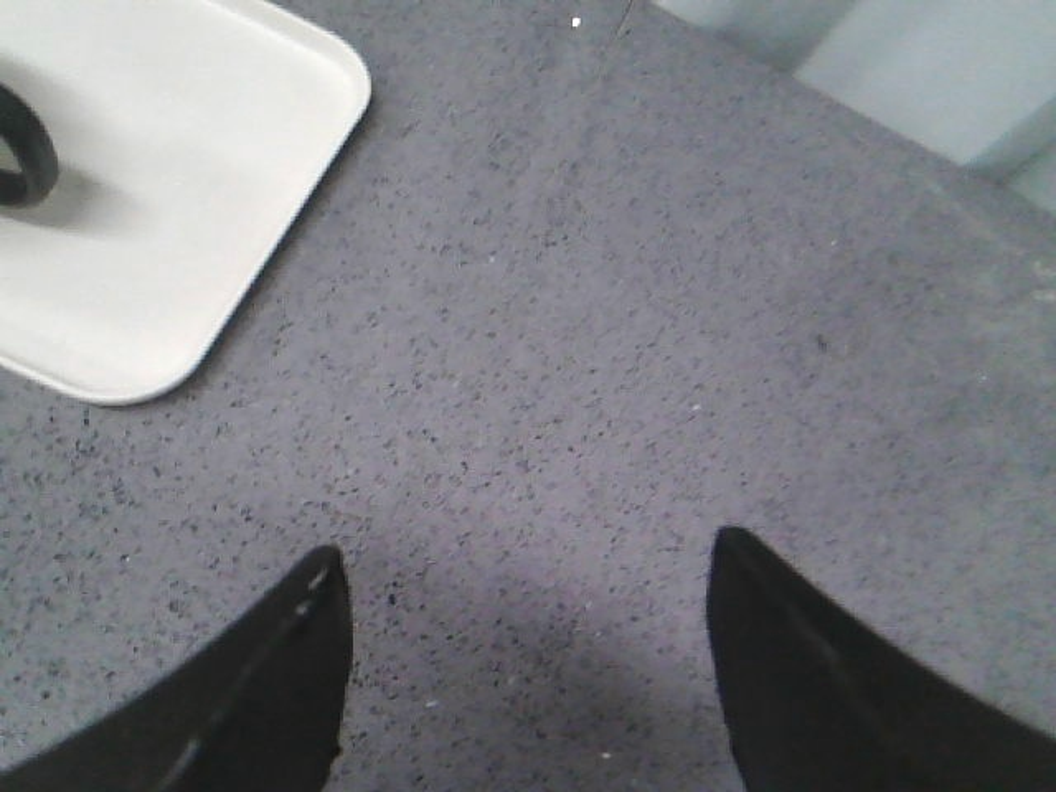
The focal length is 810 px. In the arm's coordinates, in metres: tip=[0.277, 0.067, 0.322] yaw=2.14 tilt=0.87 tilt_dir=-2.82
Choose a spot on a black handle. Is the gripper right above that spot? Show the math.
Black handle: pixel (23, 188)
Where the gripper would land: (387, 722)
Gap right in the image ≈ -0.150 m
Gap up in the image ≈ 0.181 m
Image right, in the arm's axes = (cos(yaw), sin(yaw)) = (cos(2.14), sin(2.14)) = (-0.539, 0.842)
Image up, in the arm's axes = (-sin(yaw), cos(yaw)) = (-0.842, -0.539)
Move = gap right × image right + gap up × image up = -0.150 × (-0.539, 0.842) + 0.181 × (-0.842, -0.539) = (-0.072, -0.224) m
New position = tip + move = (0.277, 0.067) + (-0.072, -0.224) = (0.205, -0.157) m
Distance to move = √((-0.072)² + (-0.224)²) = 0.235 m
Lined up (within 0.02 m)? 0.235 ≥ 0.02, so no
